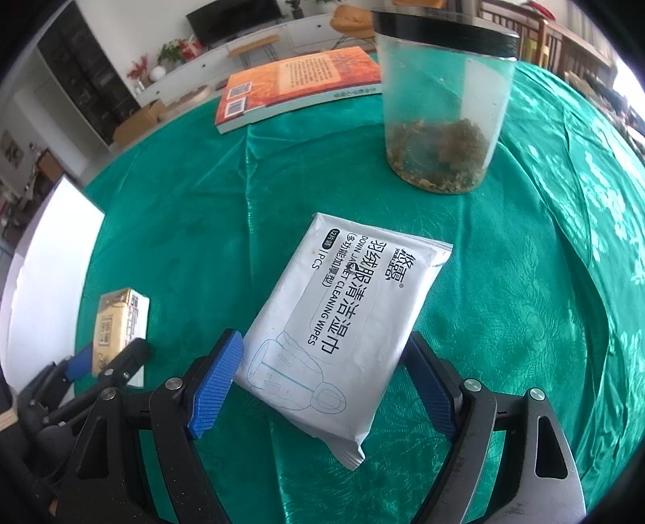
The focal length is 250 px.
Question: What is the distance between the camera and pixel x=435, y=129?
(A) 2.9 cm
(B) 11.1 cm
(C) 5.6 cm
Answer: (B)

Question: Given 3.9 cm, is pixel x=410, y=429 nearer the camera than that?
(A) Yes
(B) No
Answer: (B)

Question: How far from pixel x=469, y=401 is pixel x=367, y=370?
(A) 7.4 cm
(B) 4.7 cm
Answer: (B)

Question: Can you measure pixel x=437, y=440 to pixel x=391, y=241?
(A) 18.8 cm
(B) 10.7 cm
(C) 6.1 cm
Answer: (B)

